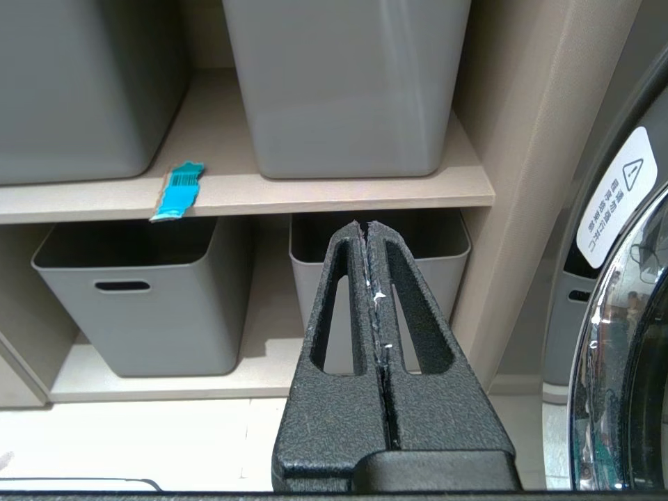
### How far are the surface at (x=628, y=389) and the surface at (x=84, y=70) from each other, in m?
0.580 metres

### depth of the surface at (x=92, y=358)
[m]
0.850 metres

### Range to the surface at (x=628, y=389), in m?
0.321 metres

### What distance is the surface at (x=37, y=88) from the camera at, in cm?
48.5 centimetres

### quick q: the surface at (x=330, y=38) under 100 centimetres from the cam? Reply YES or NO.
YES

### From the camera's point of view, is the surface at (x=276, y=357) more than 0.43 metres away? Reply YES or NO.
YES

